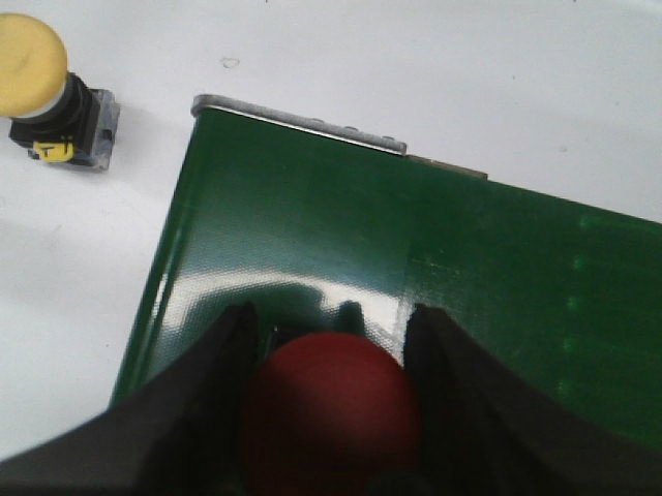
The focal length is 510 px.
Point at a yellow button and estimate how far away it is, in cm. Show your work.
Location: (52, 152)
Edge pixels: (35, 151), (73, 152)
Size in the image = √((73 - 35)² + (152 - 151)²) = 38 px
Real size ≈ 1.5 cm
Depth = focal length × real size / size in the image = 510 × 1.5 / 38 = 20.1 cm
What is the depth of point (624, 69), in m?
0.28
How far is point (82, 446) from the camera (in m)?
0.07
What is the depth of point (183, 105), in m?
0.26
